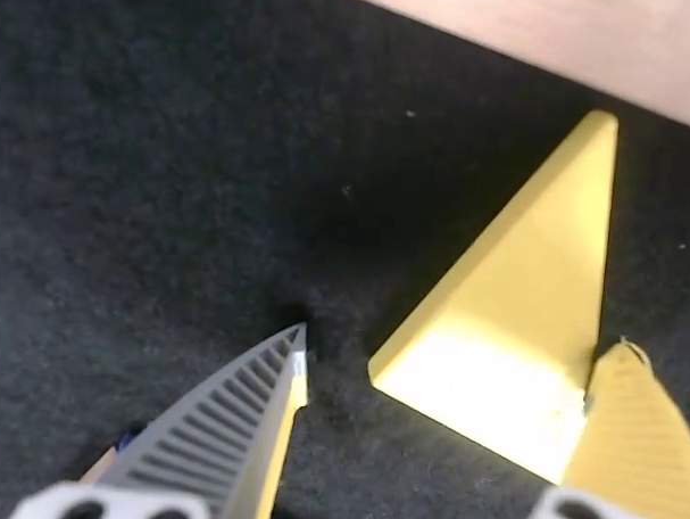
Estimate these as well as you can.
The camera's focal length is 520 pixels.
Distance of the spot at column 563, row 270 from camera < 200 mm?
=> Yes
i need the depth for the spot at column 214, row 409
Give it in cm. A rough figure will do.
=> The depth is 9 cm.
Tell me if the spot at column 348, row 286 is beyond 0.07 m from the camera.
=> Yes
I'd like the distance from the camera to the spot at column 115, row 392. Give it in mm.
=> Its depth is about 134 mm.
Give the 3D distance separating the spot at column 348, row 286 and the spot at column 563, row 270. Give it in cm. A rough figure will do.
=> Best guess: 5 cm.
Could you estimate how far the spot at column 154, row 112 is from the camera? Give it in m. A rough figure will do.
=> Estimated at 0.10 m.
